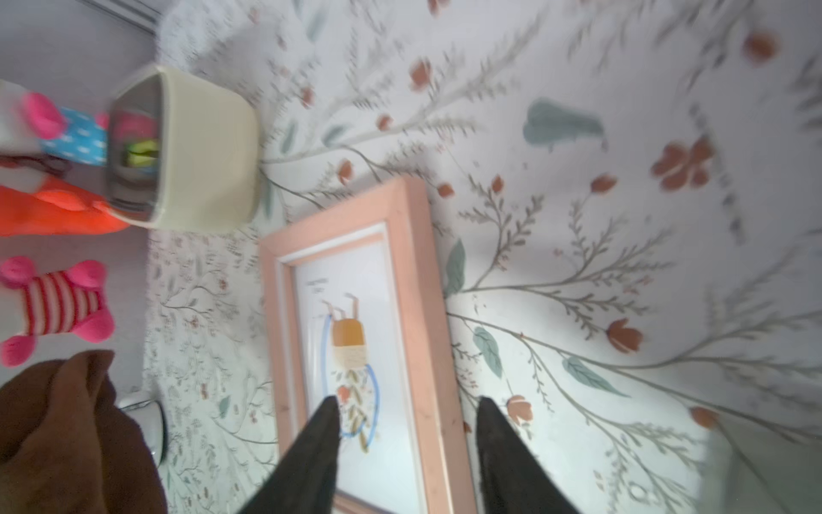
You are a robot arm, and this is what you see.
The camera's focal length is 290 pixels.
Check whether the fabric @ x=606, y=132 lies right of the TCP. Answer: Yes
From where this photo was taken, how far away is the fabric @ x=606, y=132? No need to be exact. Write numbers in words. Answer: Twelve centimetres
